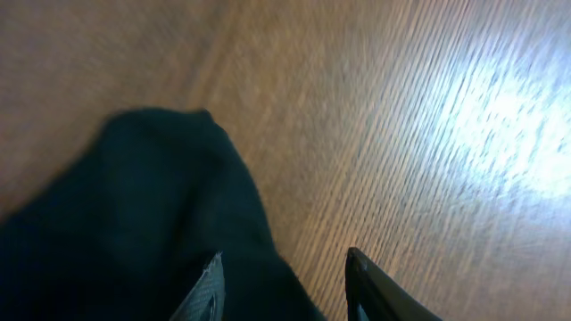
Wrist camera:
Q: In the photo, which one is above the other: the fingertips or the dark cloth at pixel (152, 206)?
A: the dark cloth at pixel (152, 206)
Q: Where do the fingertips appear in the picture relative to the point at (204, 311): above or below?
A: above
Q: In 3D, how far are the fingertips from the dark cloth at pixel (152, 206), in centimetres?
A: 6.9 cm
